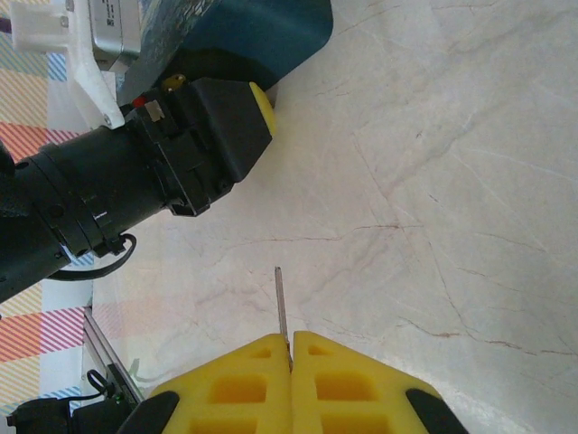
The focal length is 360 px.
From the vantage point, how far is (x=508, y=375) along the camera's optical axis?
0.138 meters

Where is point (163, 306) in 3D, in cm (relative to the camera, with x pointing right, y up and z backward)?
(-14.0, -10.2, -40.6)

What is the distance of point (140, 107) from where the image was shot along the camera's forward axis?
0.175m

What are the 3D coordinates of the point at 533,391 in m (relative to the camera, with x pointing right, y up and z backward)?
(0.093, -0.065, -0.132)

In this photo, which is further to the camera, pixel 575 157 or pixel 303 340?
pixel 575 157

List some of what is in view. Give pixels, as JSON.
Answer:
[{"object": "key", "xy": [280, 302]}]

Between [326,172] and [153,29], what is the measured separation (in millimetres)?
143

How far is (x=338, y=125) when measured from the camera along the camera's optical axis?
0.206 m

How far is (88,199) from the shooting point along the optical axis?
168 mm

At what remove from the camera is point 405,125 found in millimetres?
173

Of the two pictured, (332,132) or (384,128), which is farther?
(332,132)

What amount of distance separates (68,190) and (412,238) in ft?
0.536

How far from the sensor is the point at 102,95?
0.175 meters

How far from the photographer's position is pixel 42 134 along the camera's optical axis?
634 mm

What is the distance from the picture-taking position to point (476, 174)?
5.81 inches

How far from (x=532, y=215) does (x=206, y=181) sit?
0.489 feet

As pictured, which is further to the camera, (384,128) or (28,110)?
(28,110)

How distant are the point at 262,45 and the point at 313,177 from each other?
0.082m
